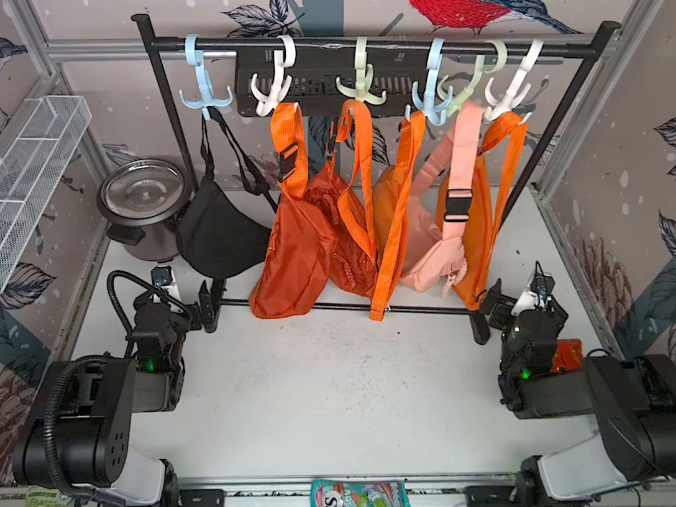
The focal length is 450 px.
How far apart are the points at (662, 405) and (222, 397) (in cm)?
69.0
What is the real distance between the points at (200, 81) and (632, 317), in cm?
95.9
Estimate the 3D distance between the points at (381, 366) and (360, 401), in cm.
8.6
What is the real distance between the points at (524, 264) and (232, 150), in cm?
74.7
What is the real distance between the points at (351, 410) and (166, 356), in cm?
36.6
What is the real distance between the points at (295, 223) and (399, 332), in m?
0.341
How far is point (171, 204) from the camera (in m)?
0.978
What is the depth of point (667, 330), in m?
0.828
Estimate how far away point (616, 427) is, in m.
0.473
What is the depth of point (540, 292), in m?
0.759
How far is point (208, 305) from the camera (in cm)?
86.0
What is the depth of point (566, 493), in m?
0.607
